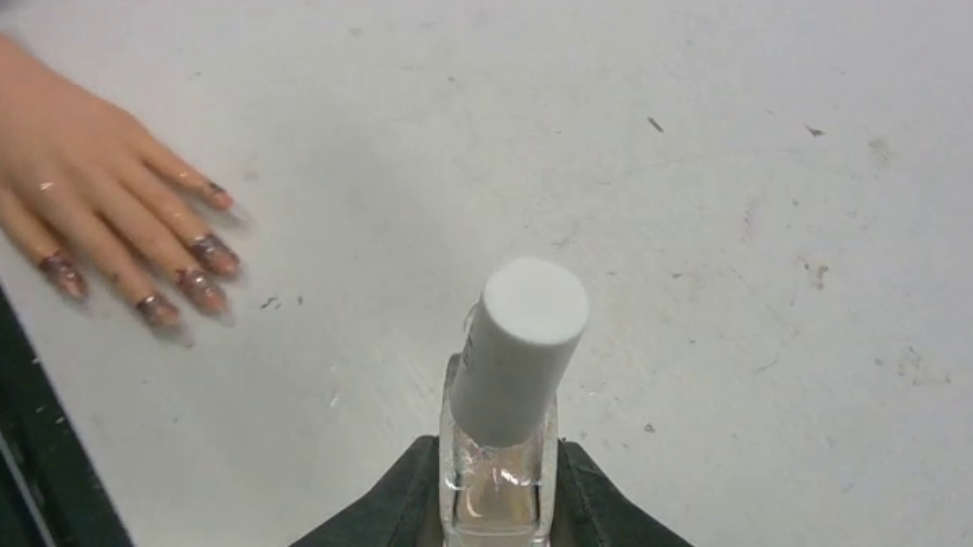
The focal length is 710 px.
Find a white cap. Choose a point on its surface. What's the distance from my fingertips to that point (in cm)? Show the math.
Where the fingertips would meet: at (496, 457), depth: about 14.9 cm
White cap: at (532, 310), depth: about 9.6 cm
Ahead = object depth - fingertip depth = 9.6 - 14.9 = -5.3 cm
Right of the fingertips: about 0.6 cm
Down from the fingertips: about -2.6 cm
Straight-line distance = sqrt(ahead^2 + right^2 + down^2) = sqrt((-5.3)^2 + 0.6^2 + (-2.6)^2) = 5.9 cm
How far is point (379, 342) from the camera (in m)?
0.352
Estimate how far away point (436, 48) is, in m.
0.431
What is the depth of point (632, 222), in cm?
38.2
